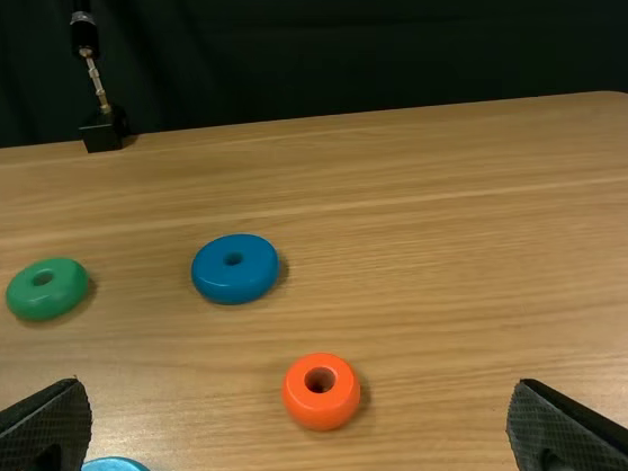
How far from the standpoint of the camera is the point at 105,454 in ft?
0.757

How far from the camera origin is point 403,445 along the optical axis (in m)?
0.229

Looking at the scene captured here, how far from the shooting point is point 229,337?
0.966ft

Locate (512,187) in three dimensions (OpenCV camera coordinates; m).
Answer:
(0.192, -0.046, 0.430)

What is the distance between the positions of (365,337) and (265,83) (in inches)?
19.60

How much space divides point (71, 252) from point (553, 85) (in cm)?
69.5

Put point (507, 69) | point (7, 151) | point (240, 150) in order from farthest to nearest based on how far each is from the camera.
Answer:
point (507, 69)
point (7, 151)
point (240, 150)

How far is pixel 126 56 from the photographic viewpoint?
647 mm

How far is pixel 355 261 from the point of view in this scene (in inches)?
13.86

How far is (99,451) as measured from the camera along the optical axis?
23.3 cm

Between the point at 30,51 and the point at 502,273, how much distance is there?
697mm

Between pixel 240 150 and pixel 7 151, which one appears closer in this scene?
pixel 240 150

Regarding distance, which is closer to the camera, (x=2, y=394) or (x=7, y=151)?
(x=2, y=394)

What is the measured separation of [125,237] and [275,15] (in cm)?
40.2

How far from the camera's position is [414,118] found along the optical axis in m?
0.578

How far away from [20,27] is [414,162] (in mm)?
586

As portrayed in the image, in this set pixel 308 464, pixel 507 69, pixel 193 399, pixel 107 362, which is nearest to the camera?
pixel 308 464

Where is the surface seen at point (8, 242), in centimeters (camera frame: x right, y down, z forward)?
(-29.3, 0.7, 40.4)

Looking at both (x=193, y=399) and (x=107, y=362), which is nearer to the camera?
(x=193, y=399)

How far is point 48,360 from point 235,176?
26.4cm

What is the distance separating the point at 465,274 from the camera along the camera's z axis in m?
0.334

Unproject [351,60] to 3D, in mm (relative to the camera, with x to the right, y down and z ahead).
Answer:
(56, -260, 654)

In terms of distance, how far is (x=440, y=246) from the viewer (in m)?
0.362
